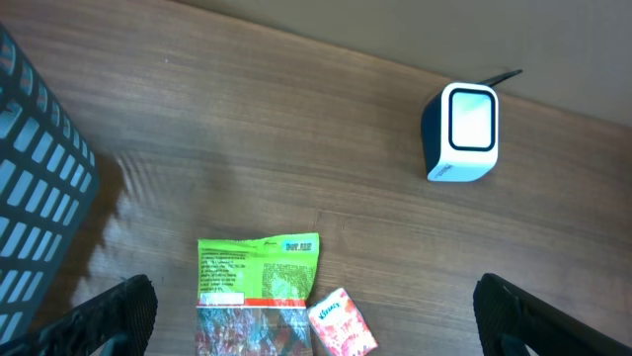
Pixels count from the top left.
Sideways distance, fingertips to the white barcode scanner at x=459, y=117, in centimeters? 19.4 centimeters to the right
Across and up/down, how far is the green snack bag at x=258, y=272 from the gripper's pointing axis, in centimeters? 6.4 centimeters to the left and 18.2 centimeters down
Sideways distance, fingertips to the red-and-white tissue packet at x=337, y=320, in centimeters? 2.5 centimeters to the right
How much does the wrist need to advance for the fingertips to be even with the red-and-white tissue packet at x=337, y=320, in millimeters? 179 millimeters
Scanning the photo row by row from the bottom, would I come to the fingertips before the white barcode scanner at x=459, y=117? yes
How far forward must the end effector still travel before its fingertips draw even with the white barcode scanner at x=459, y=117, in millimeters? 351 millimeters
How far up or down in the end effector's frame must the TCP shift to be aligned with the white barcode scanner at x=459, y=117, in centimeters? 4.2 centimeters down
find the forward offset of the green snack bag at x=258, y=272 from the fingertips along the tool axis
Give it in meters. 0.209 meters
